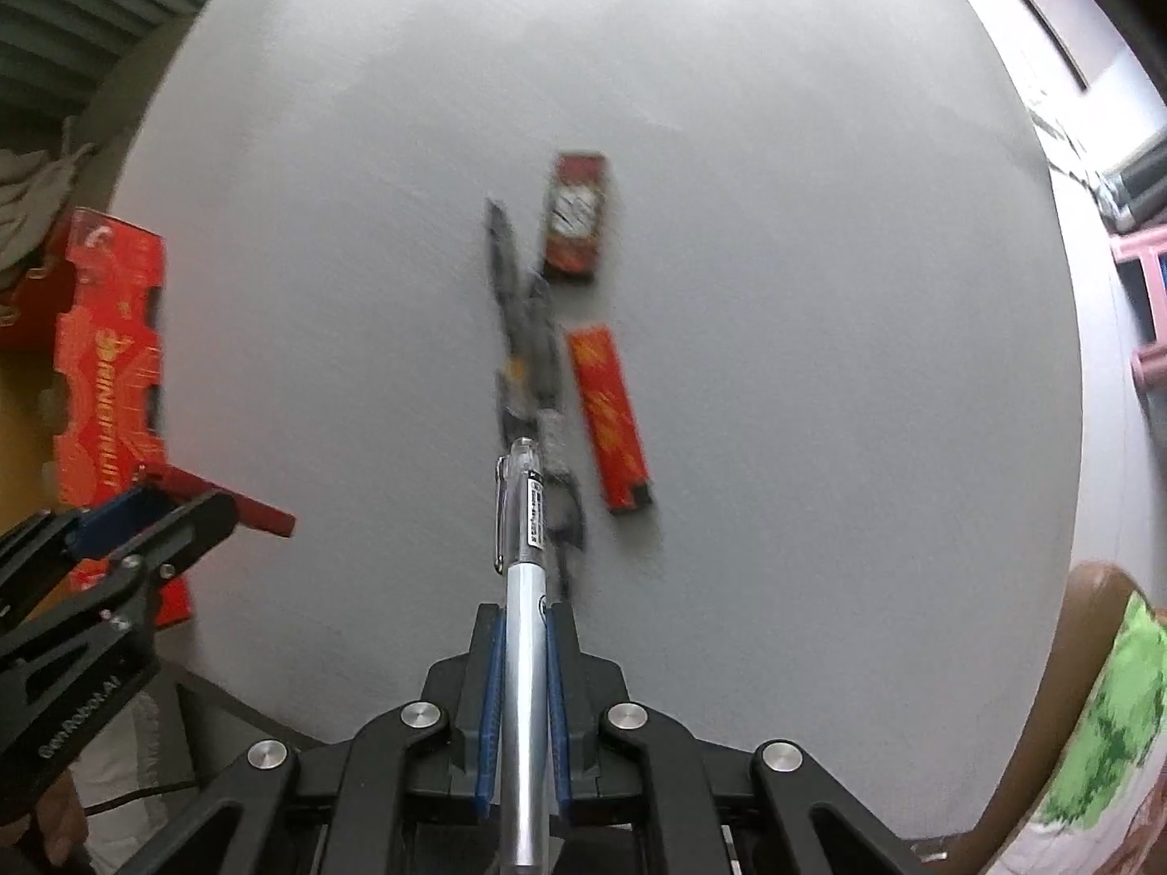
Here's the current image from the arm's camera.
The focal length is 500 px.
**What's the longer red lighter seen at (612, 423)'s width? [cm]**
1.9 cm.

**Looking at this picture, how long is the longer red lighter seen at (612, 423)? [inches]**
3.0 in.

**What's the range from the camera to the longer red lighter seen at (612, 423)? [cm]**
19.0 cm.

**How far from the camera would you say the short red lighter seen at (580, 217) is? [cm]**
19.2 cm.

